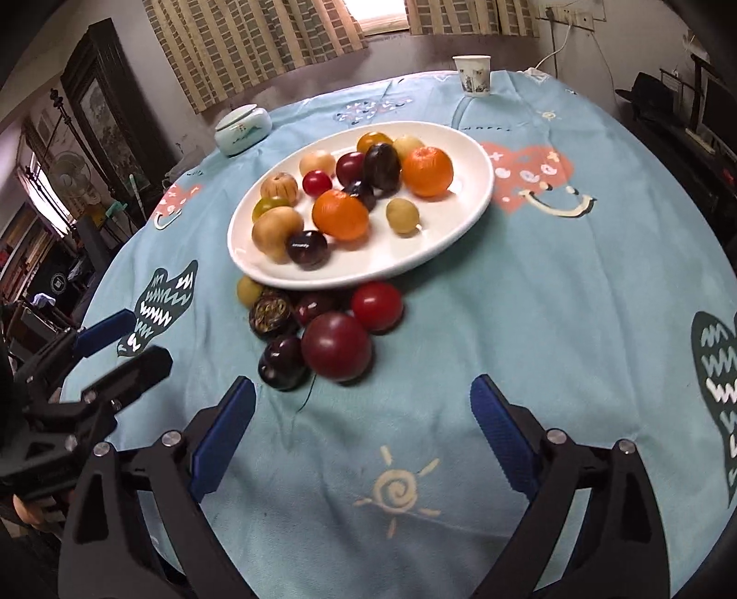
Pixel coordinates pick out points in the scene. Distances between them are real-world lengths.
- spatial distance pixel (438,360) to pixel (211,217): 37 cm
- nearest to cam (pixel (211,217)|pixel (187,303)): pixel (187,303)
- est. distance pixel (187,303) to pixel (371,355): 21 cm
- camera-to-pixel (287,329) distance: 19 cm
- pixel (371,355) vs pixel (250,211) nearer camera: pixel (371,355)
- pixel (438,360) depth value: 16 cm
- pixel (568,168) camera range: 22 cm
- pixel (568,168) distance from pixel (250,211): 35 cm
